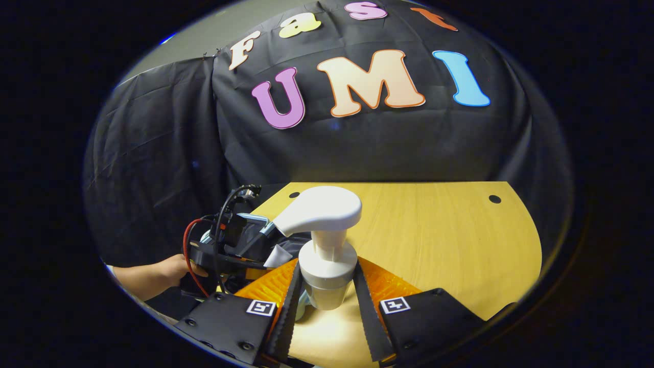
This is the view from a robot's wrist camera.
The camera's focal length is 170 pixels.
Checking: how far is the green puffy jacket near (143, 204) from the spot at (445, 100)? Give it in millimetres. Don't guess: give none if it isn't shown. none
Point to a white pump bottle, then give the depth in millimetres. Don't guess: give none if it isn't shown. (327, 266), 105 millimeters
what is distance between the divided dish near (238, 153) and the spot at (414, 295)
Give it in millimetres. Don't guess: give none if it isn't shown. none
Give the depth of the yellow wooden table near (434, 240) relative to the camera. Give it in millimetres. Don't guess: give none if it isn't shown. 377 millimeters
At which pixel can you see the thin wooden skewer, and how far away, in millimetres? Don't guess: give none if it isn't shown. none
